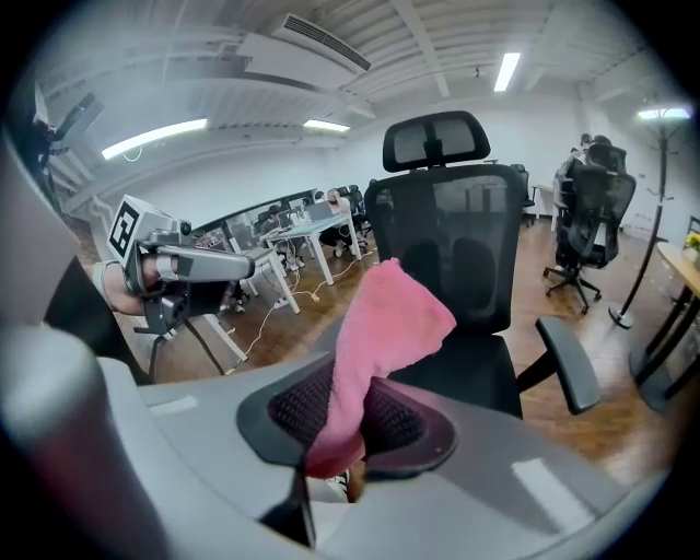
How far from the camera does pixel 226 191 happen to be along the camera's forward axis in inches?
91.65

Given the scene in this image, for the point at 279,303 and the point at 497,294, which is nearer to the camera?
the point at 497,294

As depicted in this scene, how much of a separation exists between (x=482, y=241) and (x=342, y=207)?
211.0 cm

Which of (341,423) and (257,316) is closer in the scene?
(341,423)

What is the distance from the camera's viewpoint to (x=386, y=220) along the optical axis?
473mm

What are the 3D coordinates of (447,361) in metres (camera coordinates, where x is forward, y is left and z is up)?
(0.408, -0.275, -0.245)

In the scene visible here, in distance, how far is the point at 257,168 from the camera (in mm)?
2619

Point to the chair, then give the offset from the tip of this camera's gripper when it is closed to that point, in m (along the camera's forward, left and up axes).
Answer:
(459,252), offset (0.287, -0.294, 0.120)

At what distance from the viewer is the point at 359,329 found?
94 millimetres

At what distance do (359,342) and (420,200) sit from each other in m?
0.45

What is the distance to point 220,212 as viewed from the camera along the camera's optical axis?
2.34 m

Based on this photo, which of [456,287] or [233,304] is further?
[233,304]

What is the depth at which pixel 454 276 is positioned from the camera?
1.363 feet

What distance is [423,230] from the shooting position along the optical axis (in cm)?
42.8

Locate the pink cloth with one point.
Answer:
[377, 339]

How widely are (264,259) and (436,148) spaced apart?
130.6cm

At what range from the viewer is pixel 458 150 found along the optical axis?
1.117 ft

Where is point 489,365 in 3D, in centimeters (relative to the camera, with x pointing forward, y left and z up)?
(34.0, -37.2, -24.2)
